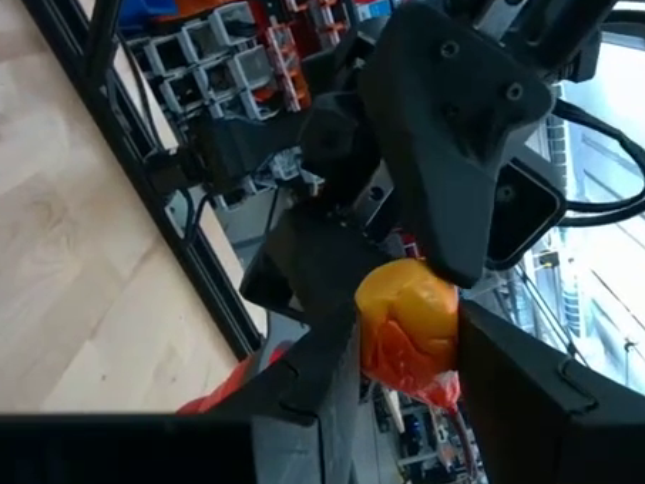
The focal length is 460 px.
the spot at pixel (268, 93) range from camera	228.2 cm
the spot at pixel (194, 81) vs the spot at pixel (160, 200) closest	the spot at pixel (160, 200)
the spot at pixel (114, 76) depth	59.3 cm
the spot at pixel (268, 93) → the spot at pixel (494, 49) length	227.5 cm
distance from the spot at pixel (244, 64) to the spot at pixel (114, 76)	172.0 cm
